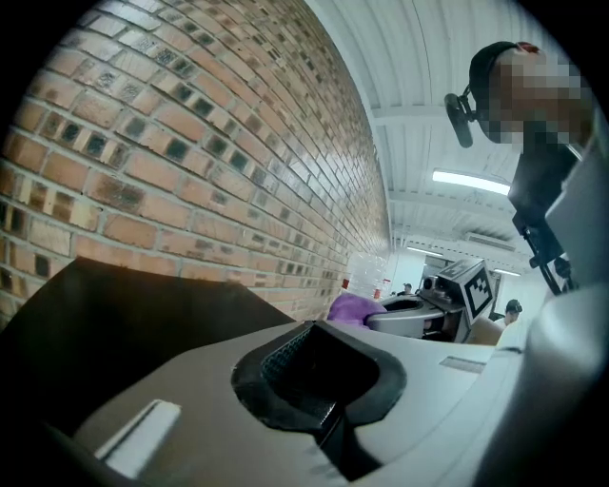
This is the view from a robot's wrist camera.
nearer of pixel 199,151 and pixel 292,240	pixel 199,151
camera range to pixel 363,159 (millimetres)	1025
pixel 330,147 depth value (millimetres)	632
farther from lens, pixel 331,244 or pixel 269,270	pixel 331,244
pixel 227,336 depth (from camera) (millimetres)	164
